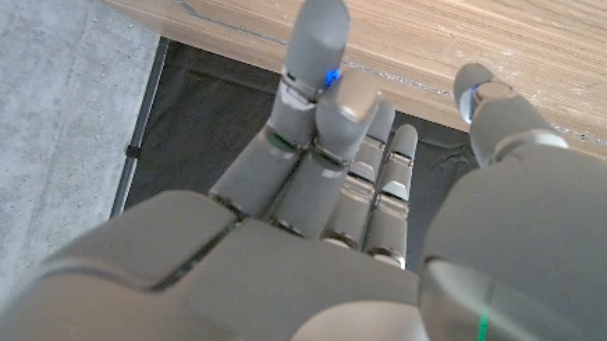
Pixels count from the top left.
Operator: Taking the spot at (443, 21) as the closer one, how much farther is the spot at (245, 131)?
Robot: I'd say 51.1 cm.
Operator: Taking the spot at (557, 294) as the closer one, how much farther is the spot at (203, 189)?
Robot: I'd say 77.4 cm.
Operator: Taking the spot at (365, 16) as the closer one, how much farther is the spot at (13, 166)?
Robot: I'd say 29.8 cm.
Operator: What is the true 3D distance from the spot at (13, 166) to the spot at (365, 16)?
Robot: Looks like 62.7 cm.
